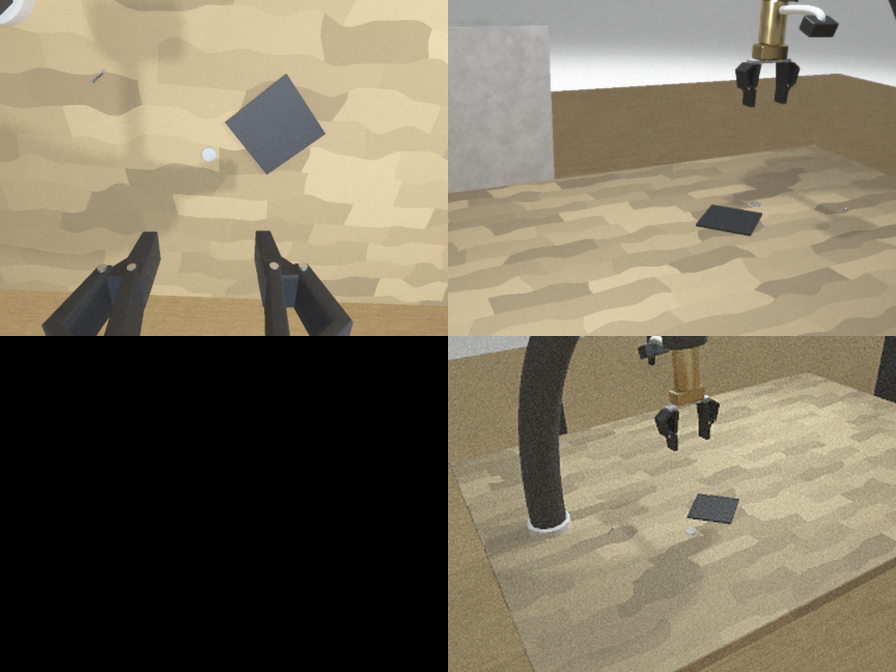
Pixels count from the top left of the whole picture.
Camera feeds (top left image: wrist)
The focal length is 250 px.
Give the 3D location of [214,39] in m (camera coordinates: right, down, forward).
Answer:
(-0.012, -0.152, 0.295)

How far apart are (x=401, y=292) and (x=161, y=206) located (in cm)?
46.4

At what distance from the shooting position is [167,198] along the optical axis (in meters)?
0.378

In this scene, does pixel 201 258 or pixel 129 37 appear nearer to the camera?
pixel 129 37

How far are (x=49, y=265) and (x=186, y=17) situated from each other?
0.442 meters

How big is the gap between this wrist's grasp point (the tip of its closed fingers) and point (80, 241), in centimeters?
33.3

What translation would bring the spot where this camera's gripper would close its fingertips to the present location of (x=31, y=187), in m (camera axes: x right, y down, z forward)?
(-0.269, -0.023, 0.200)

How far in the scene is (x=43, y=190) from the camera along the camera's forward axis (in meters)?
0.369

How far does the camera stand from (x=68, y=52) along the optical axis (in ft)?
0.979

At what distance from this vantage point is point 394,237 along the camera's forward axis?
0.414 meters

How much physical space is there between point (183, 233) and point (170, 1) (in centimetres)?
31.7

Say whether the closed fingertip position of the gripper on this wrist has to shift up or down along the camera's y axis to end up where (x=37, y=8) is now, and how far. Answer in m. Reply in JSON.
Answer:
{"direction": "up", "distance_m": 0.230}

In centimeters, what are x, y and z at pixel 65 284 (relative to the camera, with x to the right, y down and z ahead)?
(-27.9, 20.6, 44.2)

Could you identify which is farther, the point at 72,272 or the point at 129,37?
the point at 72,272

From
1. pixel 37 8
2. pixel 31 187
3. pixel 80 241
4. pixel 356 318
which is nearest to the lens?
pixel 37 8

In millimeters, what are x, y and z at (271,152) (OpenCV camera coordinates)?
(66, -21, 348)

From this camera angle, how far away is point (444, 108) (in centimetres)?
33.2

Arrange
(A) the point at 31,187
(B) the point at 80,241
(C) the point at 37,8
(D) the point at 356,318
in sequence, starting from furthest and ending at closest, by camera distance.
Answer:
(D) the point at 356,318, (B) the point at 80,241, (A) the point at 31,187, (C) the point at 37,8

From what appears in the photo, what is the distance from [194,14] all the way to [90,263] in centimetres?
40.9

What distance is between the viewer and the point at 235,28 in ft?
0.956

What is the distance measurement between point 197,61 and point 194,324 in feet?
5.250

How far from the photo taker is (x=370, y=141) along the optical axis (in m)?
0.349

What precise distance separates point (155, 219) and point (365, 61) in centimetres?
36.1

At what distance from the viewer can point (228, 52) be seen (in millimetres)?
302

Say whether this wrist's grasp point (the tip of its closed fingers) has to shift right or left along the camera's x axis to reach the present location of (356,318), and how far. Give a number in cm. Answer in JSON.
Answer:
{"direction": "right", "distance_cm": 80.5}

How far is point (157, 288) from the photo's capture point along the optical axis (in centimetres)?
44.9
